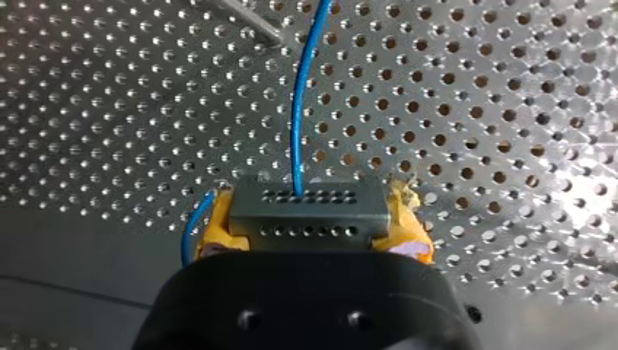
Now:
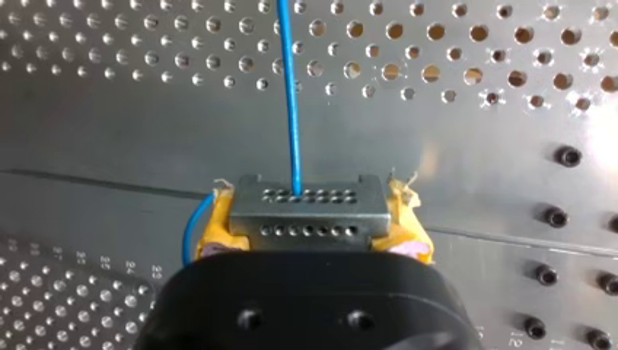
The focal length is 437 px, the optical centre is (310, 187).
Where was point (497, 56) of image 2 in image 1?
hidden
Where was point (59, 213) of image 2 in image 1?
[52, 314]
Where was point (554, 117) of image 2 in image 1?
hidden
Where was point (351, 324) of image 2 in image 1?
on the gripper
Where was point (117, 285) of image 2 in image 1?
out of view
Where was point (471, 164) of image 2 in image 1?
hidden
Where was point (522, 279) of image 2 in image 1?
out of view
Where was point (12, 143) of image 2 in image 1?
[18, 255]
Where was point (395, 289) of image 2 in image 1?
on the gripper
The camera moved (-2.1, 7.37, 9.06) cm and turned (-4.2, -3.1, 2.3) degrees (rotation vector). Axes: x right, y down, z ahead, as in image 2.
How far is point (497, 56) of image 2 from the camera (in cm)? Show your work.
Same point in image 1: hidden, so can't triangulate
Depth ≈ 22.5 cm
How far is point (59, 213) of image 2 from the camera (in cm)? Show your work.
Same point in image 1: (52, 314)
Lens distortion: small
Corrected for the turn = (52, 314) rotated by (4.2, 3.1, -2.3) degrees = (92, 286)
Parallax in y = 286 − 213 = 73 px
Pixels from centre = 286 − 187 = 99 px
Depth = (focal length × move down − pixels from centre × move ahead) / parallax = (437 × 7.37 − 99 × 9.06) / 73 = (3220.69 − 896.94) / 73 = 2323.75 / 73 = 31.8 cm
